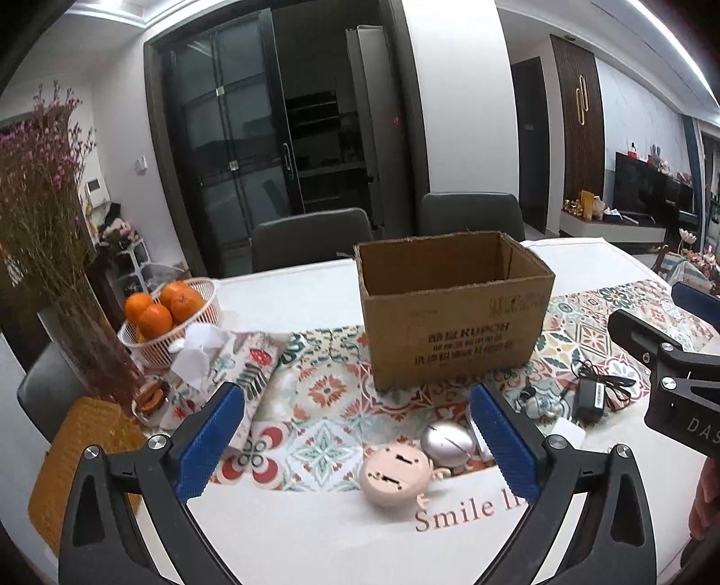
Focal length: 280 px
depth at the spot at pixel <550, 105> - 1.70 m
distance from camera to the spot at pixel <281, 245> - 0.78 m
distance from camera to the pink round toy at pixel <396, 477> - 0.22 m
the pink round toy at pixel <396, 477> to the spot at pixel <443, 180> dist - 1.48 m
the spot at pixel <122, 289> depth (from camera) - 1.39 m
depth at the spot at pixel <443, 180> - 1.36 m
the spot at pixel <224, 479> depth estimate - 0.26 m
